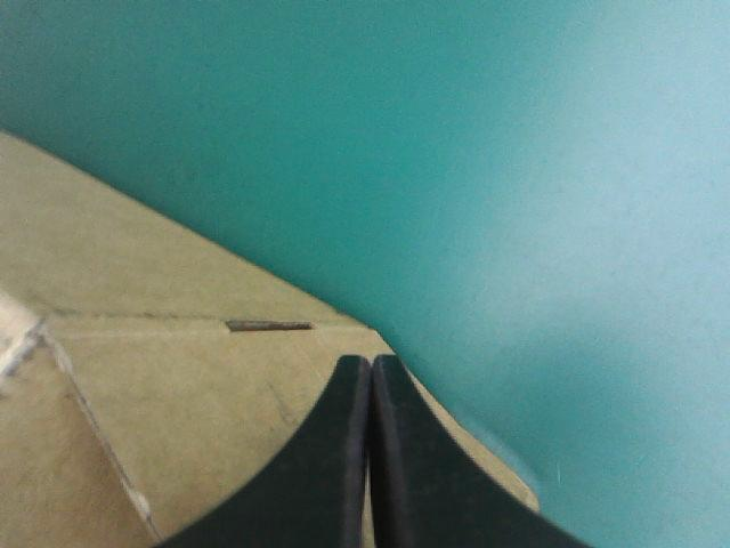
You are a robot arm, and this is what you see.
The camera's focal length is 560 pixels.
what depth is the surface at x=318, y=136 at
(in cm) A rough figure will do. Return JSON.
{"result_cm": 32}
I'd like the distance from the camera to the surface at x=543, y=19. (in cm) A rough figure will do. Return JSON.
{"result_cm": 28}
Is the surface at x=587, y=337 in excess of 40 cm from the lens? Return JSON.
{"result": false}
Do you think the surface at x=462, y=156 or the surface at x=643, y=297 is closer to the camera? Return JSON.
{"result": "surface at x=643, y=297"}
